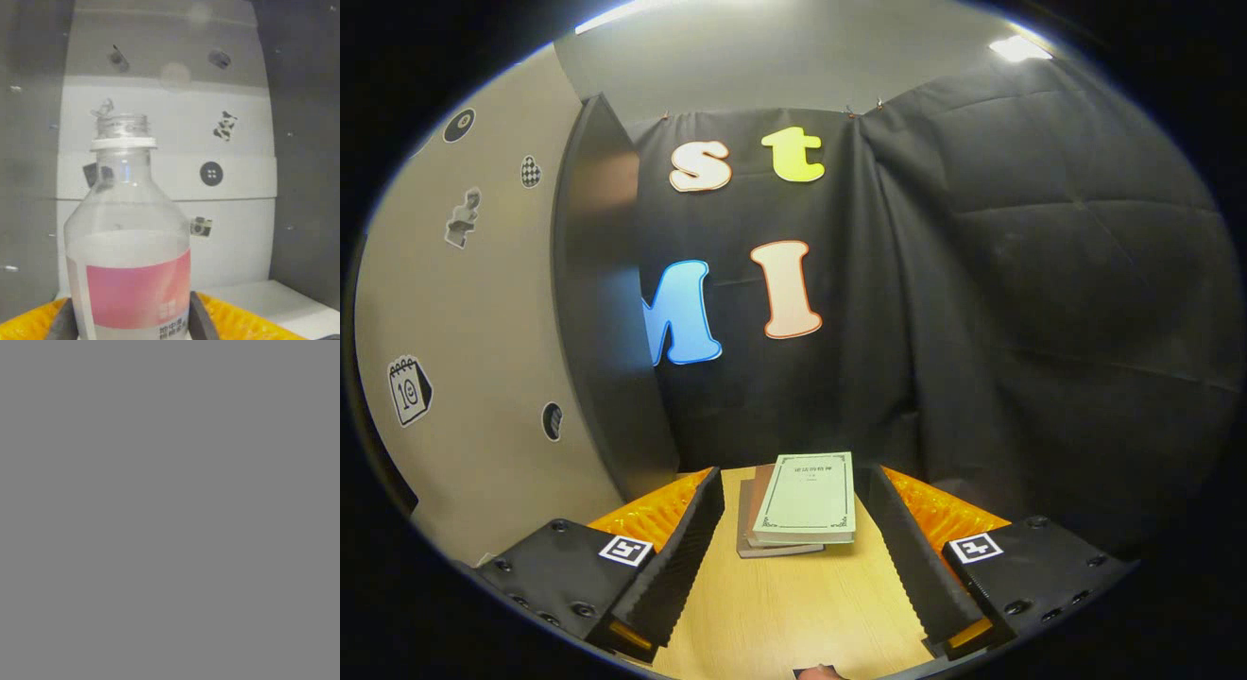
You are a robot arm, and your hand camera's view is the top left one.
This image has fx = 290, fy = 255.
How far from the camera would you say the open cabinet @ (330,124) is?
~34.4 centimetres.
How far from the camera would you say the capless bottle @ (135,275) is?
~10.1 centimetres.
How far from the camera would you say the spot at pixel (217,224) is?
~46.2 centimetres.
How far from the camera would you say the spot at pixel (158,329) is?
~10.6 centimetres.
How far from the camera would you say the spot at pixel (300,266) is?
~38.9 centimetres.
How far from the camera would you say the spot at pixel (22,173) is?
~25.2 centimetres.
